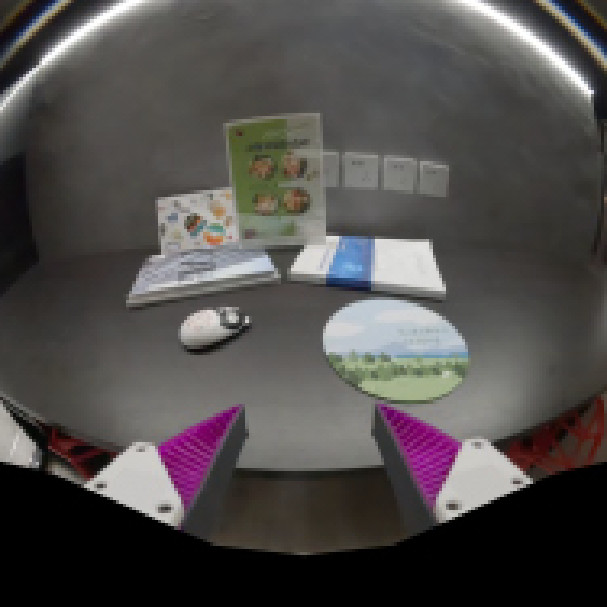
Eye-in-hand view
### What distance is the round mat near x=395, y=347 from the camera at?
375mm

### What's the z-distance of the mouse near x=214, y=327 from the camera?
373mm

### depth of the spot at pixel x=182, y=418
274mm

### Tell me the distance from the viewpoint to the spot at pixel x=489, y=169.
624mm

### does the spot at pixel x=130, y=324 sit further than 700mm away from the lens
no

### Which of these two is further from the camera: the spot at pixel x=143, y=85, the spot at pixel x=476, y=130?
the spot at pixel x=476, y=130

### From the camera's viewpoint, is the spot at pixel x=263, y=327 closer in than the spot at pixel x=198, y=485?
no

